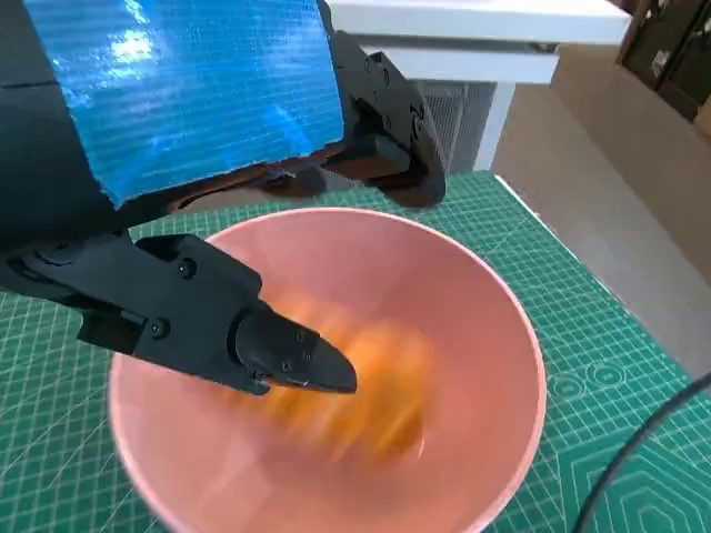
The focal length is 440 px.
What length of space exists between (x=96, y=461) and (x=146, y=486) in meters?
0.13

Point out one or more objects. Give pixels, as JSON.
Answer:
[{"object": "bowl", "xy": [507, 321]}, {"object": "bread", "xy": [361, 389]}]

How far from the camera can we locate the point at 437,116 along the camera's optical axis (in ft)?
4.23

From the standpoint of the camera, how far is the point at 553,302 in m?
0.37

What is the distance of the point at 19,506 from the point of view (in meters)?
0.23

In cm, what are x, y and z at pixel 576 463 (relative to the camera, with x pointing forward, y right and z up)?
(27.0, 13.9, -12.2)

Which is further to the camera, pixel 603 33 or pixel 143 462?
pixel 603 33

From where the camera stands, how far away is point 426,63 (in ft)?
2.91

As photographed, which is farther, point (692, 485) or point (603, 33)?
point (603, 33)

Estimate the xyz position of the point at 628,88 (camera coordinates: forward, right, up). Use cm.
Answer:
(220.1, 140.0, 92.5)

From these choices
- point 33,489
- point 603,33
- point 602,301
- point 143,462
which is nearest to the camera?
point 143,462

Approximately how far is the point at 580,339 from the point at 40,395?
1.271ft

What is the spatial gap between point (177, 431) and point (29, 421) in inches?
5.61

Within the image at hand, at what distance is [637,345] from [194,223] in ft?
1.30

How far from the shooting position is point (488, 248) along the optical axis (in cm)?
41.6

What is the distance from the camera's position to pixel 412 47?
865mm

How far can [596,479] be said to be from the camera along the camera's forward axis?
26.4cm

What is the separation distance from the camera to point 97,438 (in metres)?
0.26
